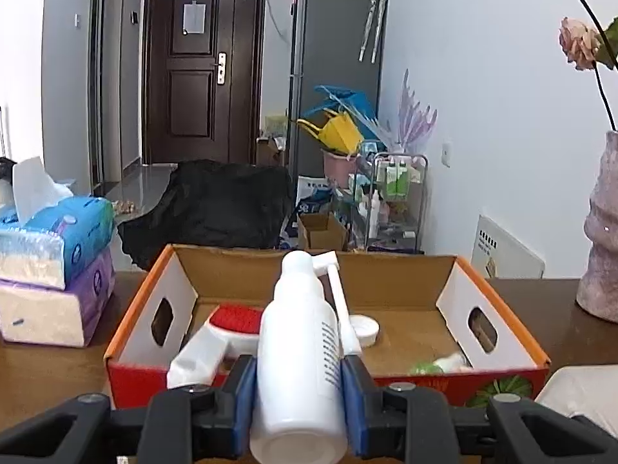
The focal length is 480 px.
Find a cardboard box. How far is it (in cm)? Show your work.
Location: (322, 233)
Opposite edges: (299, 232), (346, 231)
Apparent size = √((346 − 299)² + (232 − 231)²) = 47 px
Actual size ≈ 23.2 cm
Depth = focal length × actual size ÷ apparent size = 480 × 23.2 ÷ 47 = 236.9 cm
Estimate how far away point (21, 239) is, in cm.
39.6
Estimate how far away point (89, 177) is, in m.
3.289
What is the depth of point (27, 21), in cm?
213.8
